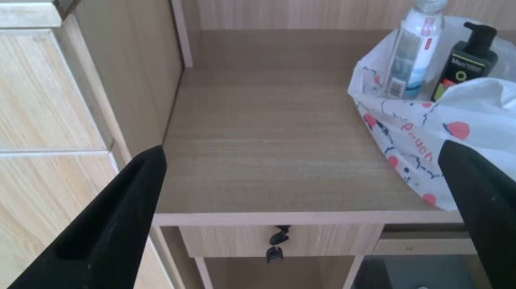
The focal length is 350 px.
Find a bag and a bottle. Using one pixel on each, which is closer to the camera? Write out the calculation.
Bag: at (502, 113), depth ≈ 39.6 cm
Bottle: at (422, 25), depth ≈ 43.6 cm
Comparison: 39.6 < 43.6
Answer: bag
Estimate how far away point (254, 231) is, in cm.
47.9
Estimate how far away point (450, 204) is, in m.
0.425
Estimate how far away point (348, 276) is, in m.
0.644
